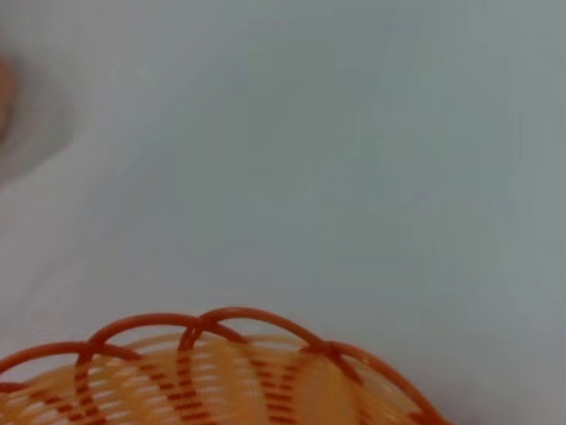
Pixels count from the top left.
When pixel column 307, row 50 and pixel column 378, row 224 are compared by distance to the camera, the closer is pixel column 378, row 224.
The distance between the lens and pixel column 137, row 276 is 33 cm.
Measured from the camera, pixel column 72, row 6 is 40 cm away.
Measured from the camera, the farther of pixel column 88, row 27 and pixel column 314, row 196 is pixel column 88, row 27.
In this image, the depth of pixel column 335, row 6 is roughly 38 cm.
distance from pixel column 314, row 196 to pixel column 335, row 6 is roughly 10 cm
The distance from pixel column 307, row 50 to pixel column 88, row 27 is 11 cm.
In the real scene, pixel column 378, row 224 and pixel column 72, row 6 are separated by 19 cm, point to point.
